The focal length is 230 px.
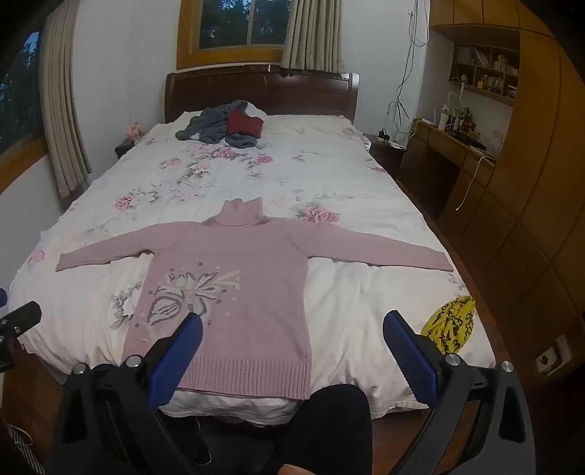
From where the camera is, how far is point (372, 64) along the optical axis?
1514 mm

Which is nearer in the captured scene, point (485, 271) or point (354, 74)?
point (485, 271)

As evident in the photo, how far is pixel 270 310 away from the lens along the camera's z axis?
484mm

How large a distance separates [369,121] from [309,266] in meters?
2.030

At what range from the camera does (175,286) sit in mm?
515

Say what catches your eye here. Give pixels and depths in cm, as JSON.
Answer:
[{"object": "wooden desk", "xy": [445, 153], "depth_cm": 151.7}, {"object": "pink turtleneck sweater", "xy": [237, 270], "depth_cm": 56.8}, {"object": "yellow patterned cloth", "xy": [451, 323], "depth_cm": 40.5}]

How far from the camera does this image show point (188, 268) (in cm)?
56.4

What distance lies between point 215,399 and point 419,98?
2781 mm

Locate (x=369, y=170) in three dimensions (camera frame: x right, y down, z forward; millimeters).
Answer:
(422, -433, 1139)

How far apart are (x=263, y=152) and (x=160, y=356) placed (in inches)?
49.87

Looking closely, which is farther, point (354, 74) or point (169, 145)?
point (354, 74)

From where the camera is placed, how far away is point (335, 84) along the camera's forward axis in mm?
1632

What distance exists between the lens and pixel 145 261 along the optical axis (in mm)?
556

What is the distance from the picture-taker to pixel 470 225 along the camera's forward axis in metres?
1.330

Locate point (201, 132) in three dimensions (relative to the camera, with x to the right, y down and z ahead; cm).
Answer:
(-63.1, -80.1, 130.9)

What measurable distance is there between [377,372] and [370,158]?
50.09 inches

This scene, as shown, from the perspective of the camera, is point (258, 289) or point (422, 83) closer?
point (258, 289)

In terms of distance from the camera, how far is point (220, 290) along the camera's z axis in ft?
1.694
